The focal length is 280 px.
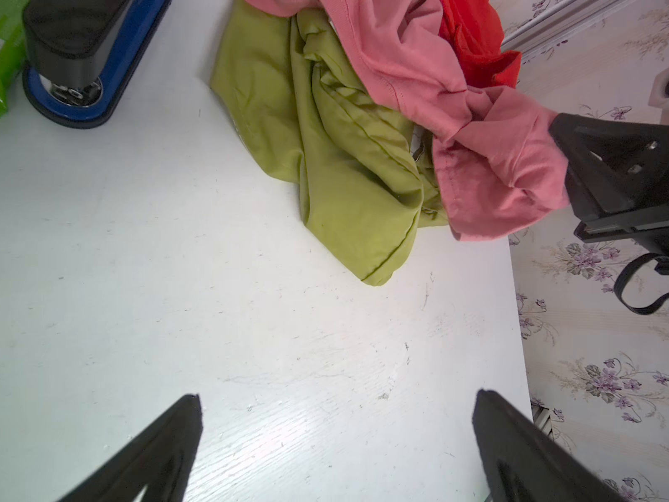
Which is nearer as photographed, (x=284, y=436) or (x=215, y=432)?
(x=215, y=432)

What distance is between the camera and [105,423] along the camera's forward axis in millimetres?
182

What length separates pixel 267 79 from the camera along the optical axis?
254mm

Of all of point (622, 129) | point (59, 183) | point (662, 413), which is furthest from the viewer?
point (662, 413)

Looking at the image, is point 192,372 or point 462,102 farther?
point 462,102

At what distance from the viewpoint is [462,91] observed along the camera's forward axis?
0.25 meters

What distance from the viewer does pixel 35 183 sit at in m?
0.17

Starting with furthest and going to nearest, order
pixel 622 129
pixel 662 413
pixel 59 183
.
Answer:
pixel 662 413 → pixel 622 129 → pixel 59 183

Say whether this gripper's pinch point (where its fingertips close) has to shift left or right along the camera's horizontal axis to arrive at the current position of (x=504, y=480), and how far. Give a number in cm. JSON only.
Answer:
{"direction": "right", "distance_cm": 4.7}

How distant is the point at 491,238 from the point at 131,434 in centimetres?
31.7

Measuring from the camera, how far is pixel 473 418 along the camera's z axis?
0.317ft

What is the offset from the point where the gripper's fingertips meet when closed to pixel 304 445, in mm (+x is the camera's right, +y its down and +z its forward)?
(-29, 117, 168)

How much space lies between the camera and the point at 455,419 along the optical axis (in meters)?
0.41

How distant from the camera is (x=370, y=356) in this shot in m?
0.32

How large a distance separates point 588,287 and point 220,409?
68.0 centimetres

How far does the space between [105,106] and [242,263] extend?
0.13 m

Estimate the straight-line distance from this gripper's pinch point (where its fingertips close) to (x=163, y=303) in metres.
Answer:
0.17

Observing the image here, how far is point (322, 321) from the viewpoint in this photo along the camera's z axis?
28.3 centimetres

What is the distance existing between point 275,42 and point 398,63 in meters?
0.12

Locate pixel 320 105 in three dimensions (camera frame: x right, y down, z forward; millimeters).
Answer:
(-13, -125, 257)

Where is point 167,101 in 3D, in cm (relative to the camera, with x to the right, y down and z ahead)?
(-12.6, -10.5, 21.4)

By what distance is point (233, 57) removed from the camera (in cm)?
23.3

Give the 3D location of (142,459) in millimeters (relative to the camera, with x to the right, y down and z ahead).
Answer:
(-46, 47, 69)

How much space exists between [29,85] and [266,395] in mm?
250

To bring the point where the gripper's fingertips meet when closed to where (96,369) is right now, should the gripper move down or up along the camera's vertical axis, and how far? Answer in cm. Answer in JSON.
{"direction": "down", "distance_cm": 2.0}

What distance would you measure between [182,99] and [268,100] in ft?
0.23

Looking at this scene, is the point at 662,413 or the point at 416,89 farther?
the point at 662,413
